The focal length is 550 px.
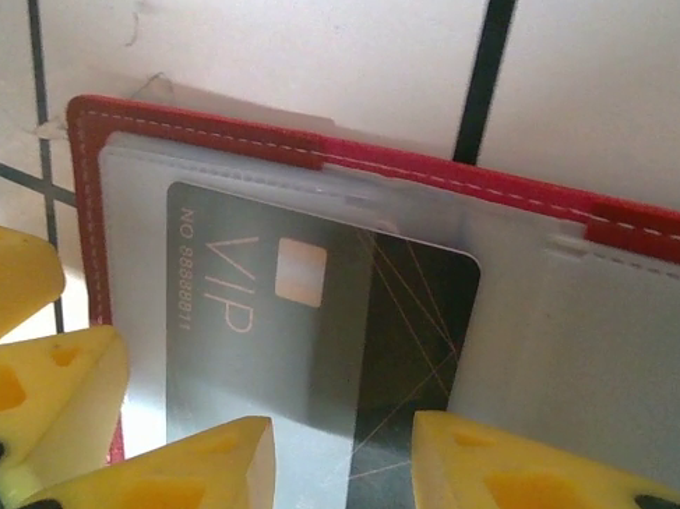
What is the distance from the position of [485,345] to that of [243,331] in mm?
43

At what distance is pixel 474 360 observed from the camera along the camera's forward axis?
87 mm

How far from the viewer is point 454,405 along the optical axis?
0.091 metres

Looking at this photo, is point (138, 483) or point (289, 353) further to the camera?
point (289, 353)

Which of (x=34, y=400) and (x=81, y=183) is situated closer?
(x=34, y=400)

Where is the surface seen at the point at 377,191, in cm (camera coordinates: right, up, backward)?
(0.6, 0.9, -8.3)

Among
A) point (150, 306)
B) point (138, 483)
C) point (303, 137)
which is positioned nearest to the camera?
point (138, 483)

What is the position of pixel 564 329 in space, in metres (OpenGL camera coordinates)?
(0.033, -0.011, -0.081)

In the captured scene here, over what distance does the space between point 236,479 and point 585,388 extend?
0.051 m

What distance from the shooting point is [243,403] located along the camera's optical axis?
0.108 metres

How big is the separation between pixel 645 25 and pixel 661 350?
4.3 cm

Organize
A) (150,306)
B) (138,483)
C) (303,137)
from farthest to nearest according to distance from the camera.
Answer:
(150,306) → (303,137) → (138,483)

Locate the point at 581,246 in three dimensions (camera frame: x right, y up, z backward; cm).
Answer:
(3.3, 0.1, -7.7)

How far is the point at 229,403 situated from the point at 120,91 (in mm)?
68

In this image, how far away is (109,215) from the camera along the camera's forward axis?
107mm

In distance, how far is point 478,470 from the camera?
70mm

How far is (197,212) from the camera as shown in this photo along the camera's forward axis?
97 millimetres

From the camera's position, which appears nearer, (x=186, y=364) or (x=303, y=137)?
(x=303, y=137)

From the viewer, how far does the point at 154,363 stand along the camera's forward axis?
117 millimetres

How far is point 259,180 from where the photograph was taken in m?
0.090

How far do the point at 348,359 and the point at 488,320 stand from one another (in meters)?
0.024

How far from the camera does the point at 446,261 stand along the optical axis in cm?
8.2
